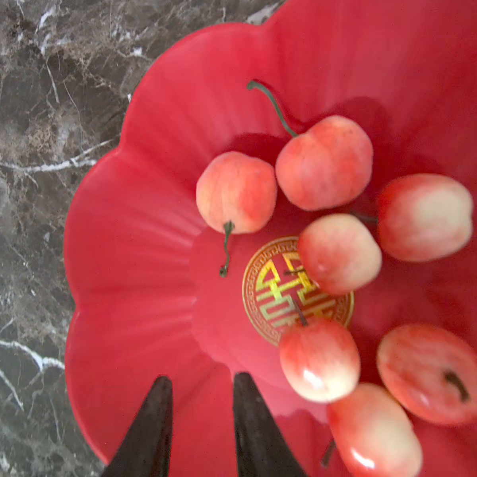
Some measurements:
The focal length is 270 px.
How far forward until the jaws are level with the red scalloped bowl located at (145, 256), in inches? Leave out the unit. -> 3.4
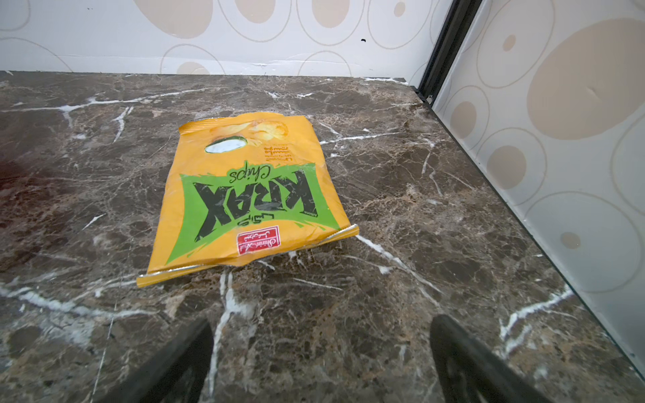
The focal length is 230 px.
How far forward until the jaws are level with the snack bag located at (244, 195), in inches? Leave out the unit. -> 4.6
